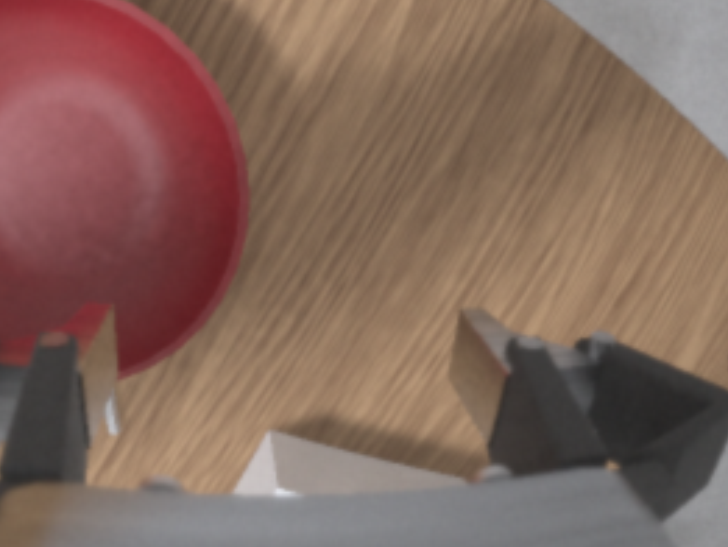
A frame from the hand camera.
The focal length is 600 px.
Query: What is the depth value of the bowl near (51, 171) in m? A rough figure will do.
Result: about 0.18 metres
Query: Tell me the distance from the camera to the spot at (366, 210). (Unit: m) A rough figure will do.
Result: about 0.22 metres
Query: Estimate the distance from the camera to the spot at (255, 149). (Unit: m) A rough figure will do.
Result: about 0.20 metres
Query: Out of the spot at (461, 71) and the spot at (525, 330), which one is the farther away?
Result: the spot at (525, 330)
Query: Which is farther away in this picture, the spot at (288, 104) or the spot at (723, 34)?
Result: the spot at (723, 34)
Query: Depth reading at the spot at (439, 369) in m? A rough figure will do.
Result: about 0.25 metres
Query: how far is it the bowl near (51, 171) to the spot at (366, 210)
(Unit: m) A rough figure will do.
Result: about 0.11 metres
